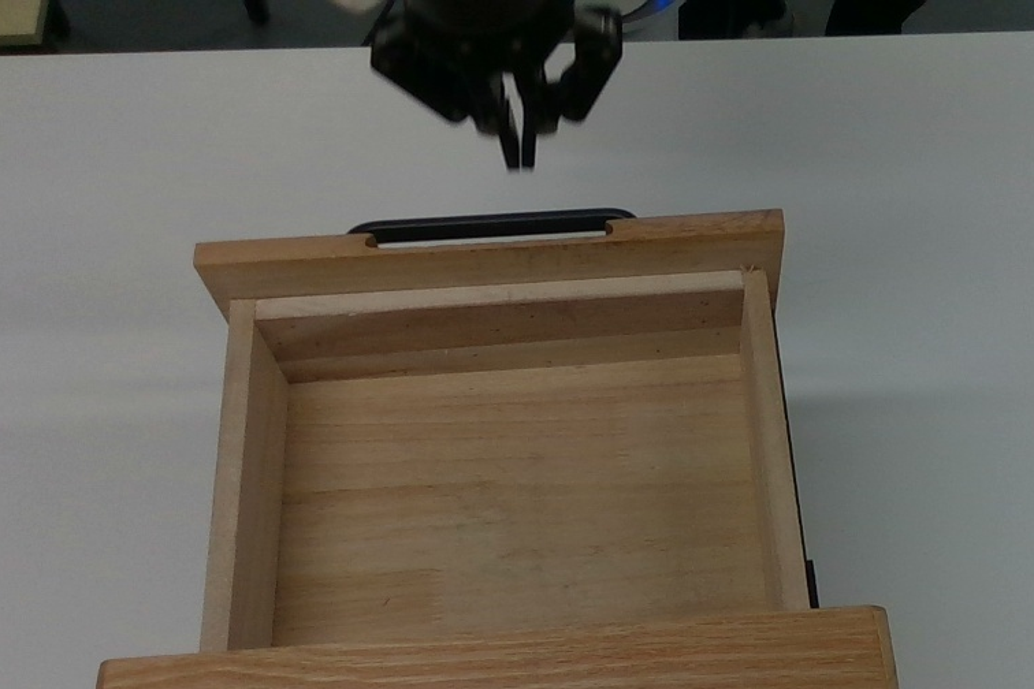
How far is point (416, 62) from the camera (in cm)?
63.0
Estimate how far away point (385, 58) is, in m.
0.616
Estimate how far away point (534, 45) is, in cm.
61.2
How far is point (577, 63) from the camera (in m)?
0.636
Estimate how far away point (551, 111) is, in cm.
66.2
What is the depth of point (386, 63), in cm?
61.9
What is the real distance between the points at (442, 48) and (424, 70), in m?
0.026
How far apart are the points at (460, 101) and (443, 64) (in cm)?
2.0
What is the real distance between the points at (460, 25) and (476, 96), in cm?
7.1
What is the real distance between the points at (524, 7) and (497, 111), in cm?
9.7
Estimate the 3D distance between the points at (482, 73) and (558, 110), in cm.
4.9
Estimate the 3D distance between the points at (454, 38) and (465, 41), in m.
0.009
